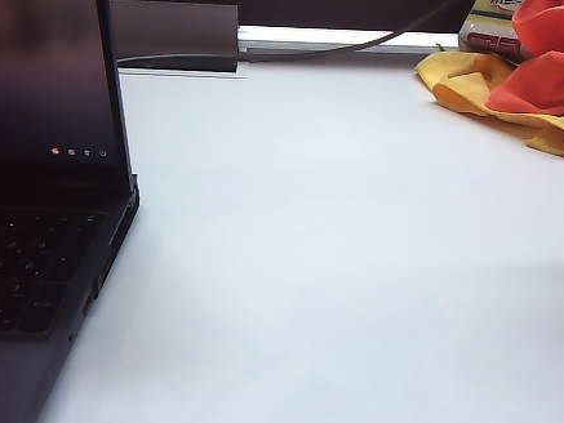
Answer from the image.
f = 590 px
the point at (473, 285) depth value (inches) = 13.9
additional distance the point at (282, 58) beyond the point at (112, 168) (inches) = 13.8
nearer the camera, the point at (274, 16) or the point at (65, 125) = point at (65, 125)
spatial distance the point at (282, 58) to the point at (70, 208) (inches) = 16.8
the point at (70, 208) z-depth (inches) = 14.8
